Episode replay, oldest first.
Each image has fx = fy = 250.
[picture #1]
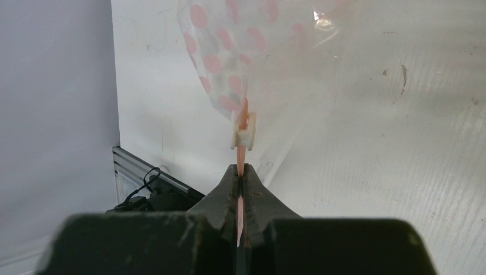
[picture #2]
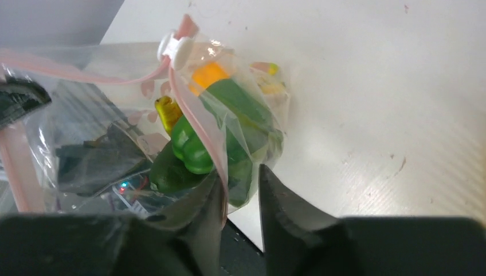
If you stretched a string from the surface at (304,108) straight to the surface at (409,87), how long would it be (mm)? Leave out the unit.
141
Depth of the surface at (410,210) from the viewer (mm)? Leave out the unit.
321
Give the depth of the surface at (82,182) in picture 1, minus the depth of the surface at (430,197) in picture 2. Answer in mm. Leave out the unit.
338
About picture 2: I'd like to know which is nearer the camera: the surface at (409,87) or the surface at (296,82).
surface at (409,87)
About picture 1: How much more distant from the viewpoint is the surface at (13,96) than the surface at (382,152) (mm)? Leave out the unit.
265
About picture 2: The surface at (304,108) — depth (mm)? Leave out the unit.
380
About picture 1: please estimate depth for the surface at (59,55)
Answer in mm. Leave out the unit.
547
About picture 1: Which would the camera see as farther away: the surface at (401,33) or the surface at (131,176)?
surface at (131,176)
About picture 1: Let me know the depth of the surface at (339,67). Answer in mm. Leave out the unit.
257
